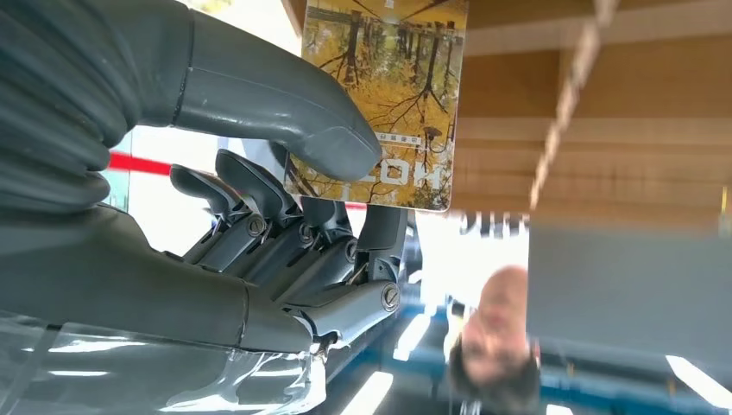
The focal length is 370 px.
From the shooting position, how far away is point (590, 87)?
163 millimetres

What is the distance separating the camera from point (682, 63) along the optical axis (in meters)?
0.153

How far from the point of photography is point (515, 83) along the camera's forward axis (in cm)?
17.0

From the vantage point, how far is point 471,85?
175mm

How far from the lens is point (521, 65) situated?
17.0cm

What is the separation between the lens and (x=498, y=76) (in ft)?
0.565

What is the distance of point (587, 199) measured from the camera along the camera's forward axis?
0.223 m

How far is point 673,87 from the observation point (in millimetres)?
155
